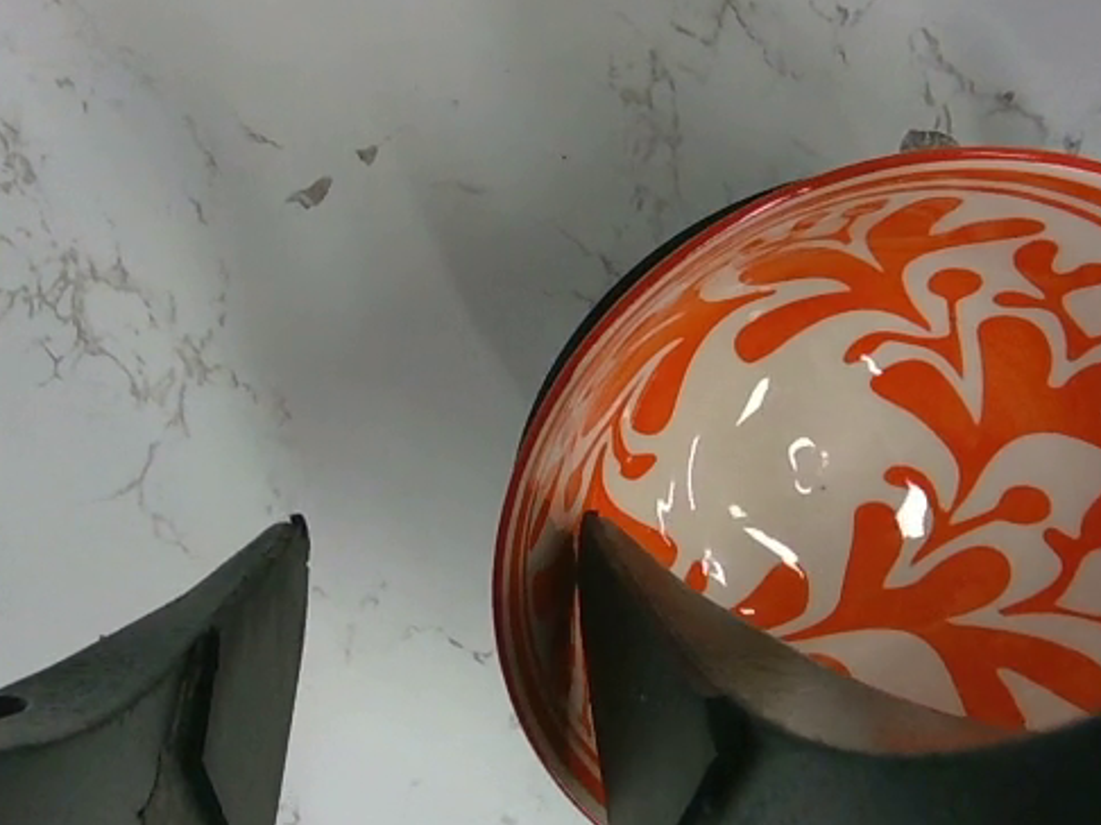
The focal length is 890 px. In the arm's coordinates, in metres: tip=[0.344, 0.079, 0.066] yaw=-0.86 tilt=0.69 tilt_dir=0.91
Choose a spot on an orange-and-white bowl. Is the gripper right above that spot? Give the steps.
Orange-and-white bowl: at (868, 404)
Spot straight below the gripper: (482, 461)
Error right in the picture: about 0.073 m
Error up in the picture: about 0.020 m
Picture right, in the arm's axes = (cos(yaw), sin(yaw)) = (cos(-0.86), sin(-0.86)) = (0.652, -0.758)
Picture up, in the arm's axes = (-sin(yaw), cos(yaw)) = (0.758, 0.652)
Move = error right * picture right + error up * picture up = 0.073 * (0.652, -0.758) + 0.020 * (0.758, 0.652) = (0.063, -0.042) m
Target = tip + move = (0.344, 0.079) + (0.063, -0.042) = (0.407, 0.037) m
Length of the move = sqrt(0.063^2 + (-0.042)^2) = 0.076 m
Lined up (within 0.02 m)? 0.076 >= 0.02, so no
